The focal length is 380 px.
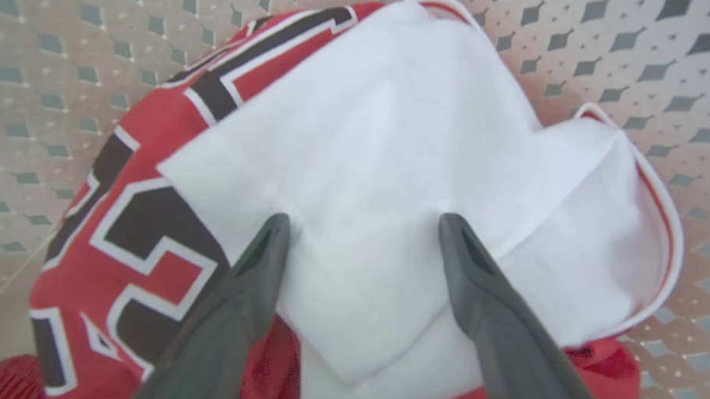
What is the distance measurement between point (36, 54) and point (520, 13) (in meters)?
0.15

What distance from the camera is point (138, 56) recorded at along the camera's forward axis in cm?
13.4

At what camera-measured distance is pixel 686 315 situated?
0.12 metres

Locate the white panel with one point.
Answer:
(376, 174)

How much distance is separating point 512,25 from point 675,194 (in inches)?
3.26

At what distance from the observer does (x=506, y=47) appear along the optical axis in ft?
0.47

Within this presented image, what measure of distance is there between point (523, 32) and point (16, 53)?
0.16 m

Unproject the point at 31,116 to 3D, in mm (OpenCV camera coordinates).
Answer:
(-102, -26, 118)

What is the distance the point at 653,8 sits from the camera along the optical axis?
0.344 feet

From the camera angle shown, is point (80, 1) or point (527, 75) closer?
point (80, 1)

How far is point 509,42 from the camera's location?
0.14 meters

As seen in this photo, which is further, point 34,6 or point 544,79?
point 544,79

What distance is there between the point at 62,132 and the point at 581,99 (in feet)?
0.61

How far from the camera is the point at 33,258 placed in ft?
0.50

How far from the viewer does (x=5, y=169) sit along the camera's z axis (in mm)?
122

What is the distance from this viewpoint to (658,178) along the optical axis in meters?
0.13

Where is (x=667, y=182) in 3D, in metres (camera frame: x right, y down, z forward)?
(0.110, -0.006, 0.127)
